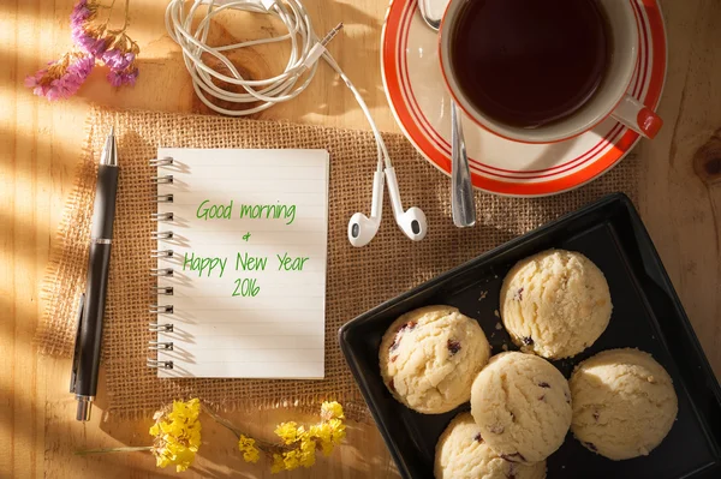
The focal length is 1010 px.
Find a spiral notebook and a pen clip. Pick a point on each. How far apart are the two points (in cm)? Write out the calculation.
Spiral notebook: at (239, 262), depth ≈ 49.4 cm
Pen clip: at (77, 345), depth ≈ 49.2 cm
Difference in the image plane ≈ 8.9 cm
Depth difference = 49.4 - 49.2 = 0.2 cm
Straight-line distance = sqrt(difference in the image plane^2 + depth difference^2) = sqrt(8.9^2 + 0.2^2) = 8.9 cm
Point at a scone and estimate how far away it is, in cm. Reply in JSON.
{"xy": [433, 358], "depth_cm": 45.5}
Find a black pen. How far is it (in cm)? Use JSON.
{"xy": [96, 285], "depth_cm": 48.8}
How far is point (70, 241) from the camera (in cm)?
49.6
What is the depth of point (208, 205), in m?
0.49
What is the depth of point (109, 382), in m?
0.49
